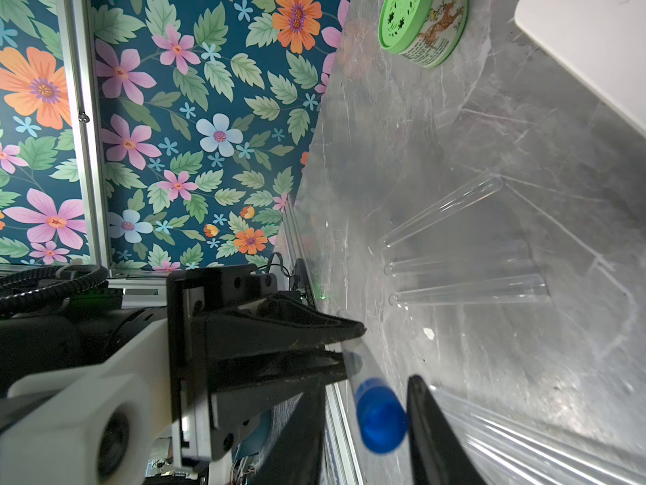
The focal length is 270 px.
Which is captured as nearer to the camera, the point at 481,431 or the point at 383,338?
the point at 481,431

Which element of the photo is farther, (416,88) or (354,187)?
(354,187)

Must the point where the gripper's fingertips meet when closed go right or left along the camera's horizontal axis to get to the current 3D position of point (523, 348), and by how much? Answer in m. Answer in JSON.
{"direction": "right", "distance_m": 0.112}

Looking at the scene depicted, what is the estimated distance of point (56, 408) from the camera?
94 millimetres

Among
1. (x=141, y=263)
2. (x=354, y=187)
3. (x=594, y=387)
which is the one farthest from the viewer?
(x=141, y=263)

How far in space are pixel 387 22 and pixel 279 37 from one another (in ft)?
1.20

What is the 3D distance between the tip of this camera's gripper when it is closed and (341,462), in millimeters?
323

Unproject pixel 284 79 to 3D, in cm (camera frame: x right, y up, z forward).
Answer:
(-7.5, 31.7, 57.5)

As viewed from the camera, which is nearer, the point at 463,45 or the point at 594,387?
the point at 594,387

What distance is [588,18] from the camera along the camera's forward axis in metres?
0.09

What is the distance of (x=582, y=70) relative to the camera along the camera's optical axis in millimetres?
95

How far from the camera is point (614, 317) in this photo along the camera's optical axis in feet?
0.38

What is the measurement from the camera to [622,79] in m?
0.08

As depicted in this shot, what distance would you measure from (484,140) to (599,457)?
18.7cm

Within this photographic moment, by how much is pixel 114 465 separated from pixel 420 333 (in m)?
0.21

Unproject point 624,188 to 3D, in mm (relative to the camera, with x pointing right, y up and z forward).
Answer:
(151, 25, 116)

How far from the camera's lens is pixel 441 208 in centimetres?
22.8

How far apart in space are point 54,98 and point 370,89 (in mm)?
567

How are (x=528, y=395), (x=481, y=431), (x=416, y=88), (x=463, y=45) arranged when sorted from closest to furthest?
(x=528, y=395)
(x=481, y=431)
(x=463, y=45)
(x=416, y=88)

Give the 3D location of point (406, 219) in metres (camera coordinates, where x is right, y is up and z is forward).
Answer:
(0.088, 0.022, 0.270)

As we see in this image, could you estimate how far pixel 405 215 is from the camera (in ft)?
0.89

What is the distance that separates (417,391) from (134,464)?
107 millimetres

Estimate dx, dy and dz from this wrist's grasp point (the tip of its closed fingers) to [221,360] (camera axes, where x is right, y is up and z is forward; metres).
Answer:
(-0.069, -0.013, 0.069)

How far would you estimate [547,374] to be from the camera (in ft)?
0.47

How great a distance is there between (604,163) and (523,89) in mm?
75

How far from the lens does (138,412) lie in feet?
0.37

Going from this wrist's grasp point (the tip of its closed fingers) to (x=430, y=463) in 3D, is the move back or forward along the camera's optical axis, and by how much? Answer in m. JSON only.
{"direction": "back", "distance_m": 0.038}
